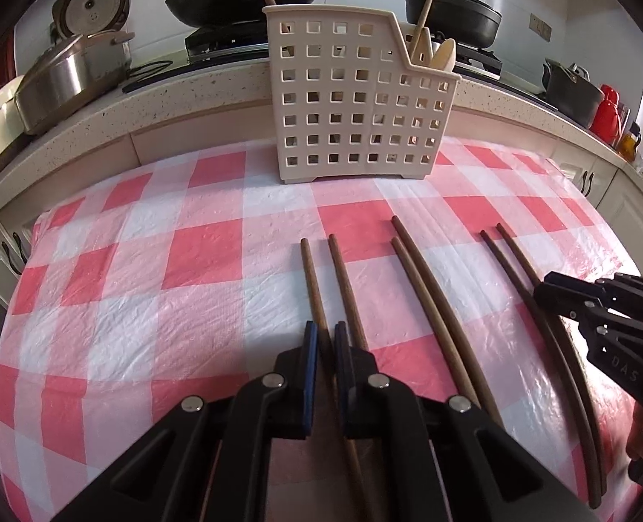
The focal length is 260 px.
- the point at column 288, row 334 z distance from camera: 0.131m
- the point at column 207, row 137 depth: 0.259m
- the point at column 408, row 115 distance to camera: 0.176m
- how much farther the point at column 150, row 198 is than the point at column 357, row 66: 0.068m
